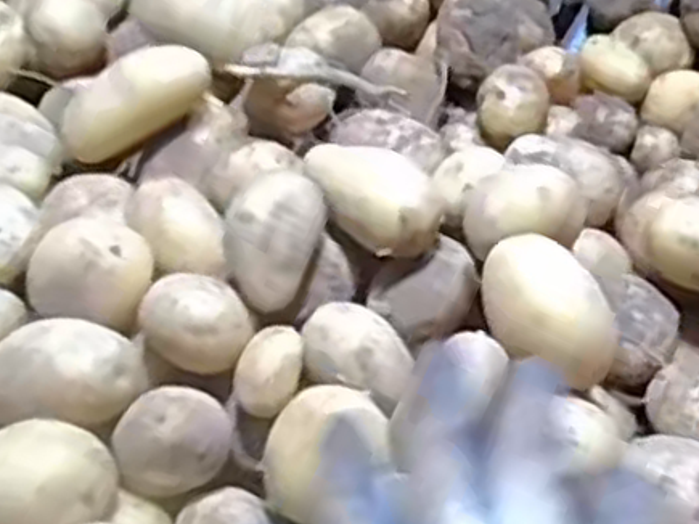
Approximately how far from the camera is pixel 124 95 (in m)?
0.48

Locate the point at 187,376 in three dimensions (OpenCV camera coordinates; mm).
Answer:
(-63, 45, 442)

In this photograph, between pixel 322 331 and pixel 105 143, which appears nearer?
pixel 322 331

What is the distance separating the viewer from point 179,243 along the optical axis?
0.47m

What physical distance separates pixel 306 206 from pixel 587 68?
20.6 cm

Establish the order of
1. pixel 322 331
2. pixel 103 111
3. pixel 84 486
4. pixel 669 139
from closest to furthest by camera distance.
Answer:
pixel 84 486
pixel 322 331
pixel 103 111
pixel 669 139

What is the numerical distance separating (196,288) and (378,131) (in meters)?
0.11

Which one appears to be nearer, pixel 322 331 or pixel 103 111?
pixel 322 331

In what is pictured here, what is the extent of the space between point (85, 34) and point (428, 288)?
0.741ft

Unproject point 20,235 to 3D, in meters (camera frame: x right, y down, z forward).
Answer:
(-0.129, -0.011, 0.452)

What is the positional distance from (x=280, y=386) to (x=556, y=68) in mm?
226

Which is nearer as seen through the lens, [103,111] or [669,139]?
[103,111]

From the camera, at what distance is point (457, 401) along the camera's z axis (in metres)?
0.34

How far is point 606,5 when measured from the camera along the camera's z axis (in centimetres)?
58.6

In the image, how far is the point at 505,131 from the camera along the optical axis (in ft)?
1.66

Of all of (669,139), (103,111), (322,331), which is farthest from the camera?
(669,139)

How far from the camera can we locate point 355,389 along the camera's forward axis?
1.399 ft

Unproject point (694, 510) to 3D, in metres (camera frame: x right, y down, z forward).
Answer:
(0.123, 0.089, 0.371)

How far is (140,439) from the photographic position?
0.42 meters

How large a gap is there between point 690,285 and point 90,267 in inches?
9.69

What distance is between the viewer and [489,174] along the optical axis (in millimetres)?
451

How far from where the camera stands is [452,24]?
525 mm

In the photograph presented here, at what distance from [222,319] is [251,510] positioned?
7.6cm
